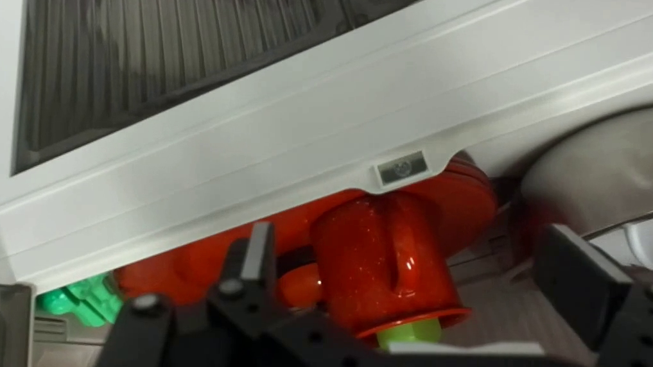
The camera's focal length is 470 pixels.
### What's the distance to pixel [626, 346] from the camera position? Answer in a sentence.
That's 0.091 m.

### Locate a steel pot with one point. (Use can't see it if it's out of view.)
[627, 157]

### If you measured straight from pixel [521, 336] to pixel [217, 236] with a ruler, what would you get? Tell me briefly.
About 0.270 m apart.

